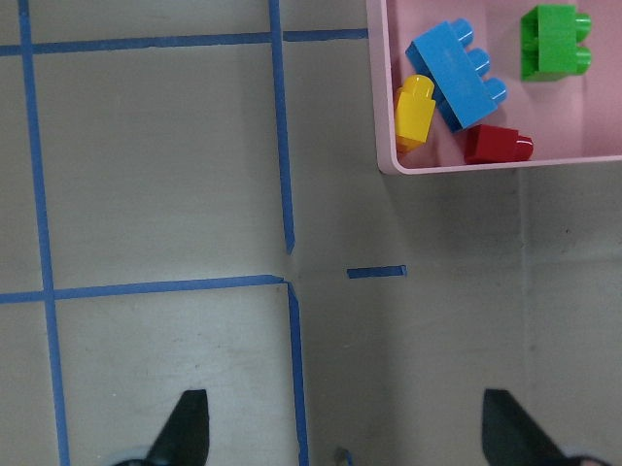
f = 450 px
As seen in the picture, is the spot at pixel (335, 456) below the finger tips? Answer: Yes.
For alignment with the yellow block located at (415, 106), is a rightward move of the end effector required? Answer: Yes.
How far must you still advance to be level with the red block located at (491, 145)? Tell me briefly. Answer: 11.0 inches forward.
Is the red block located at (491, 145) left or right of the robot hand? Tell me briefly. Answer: Right, that's it.
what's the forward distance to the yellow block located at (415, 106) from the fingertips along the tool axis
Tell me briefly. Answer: Around 10.5 inches to go.
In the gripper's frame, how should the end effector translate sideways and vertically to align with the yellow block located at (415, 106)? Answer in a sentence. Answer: It's 3.1 inches right and 5.7 inches up in the gripper's frame.
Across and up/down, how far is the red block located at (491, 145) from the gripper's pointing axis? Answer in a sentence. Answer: To center the red block located at (491, 145) on the tool axis, the gripper moves 6.0 inches right and 4.4 inches up.
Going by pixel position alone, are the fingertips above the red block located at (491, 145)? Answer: No.
